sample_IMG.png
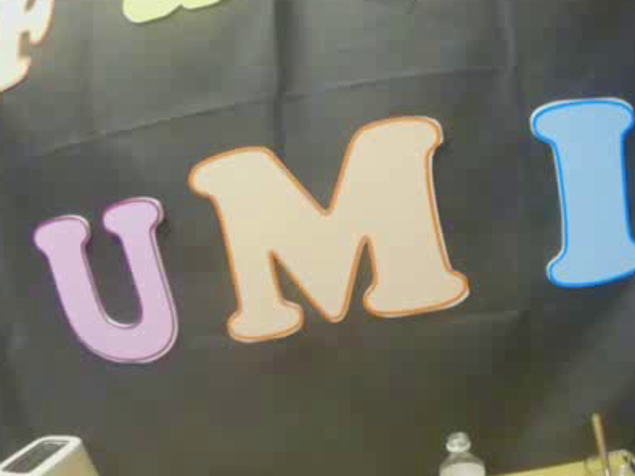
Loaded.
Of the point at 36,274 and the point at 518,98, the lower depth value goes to the point at 518,98.
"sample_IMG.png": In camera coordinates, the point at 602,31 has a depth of 0.636 m.
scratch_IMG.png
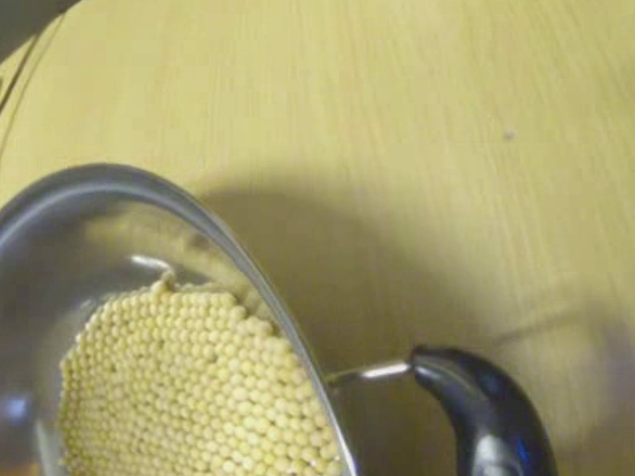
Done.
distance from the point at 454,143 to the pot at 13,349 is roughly 0.261 m
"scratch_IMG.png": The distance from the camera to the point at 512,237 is 0.177 m.
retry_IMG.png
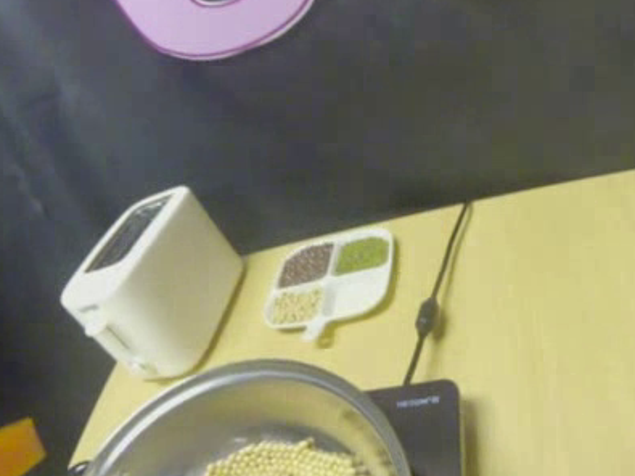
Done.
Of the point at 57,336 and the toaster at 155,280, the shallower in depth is the toaster at 155,280.
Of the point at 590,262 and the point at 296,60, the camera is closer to the point at 590,262.
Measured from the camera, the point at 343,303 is 0.536 m away.
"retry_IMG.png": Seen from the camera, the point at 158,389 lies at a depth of 0.562 m.
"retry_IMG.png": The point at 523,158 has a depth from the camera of 0.561 m.
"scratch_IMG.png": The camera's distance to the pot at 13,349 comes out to 0.253 m.
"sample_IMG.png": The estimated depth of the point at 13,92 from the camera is 0.759 m.
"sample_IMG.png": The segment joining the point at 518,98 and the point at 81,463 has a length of 0.989 m.
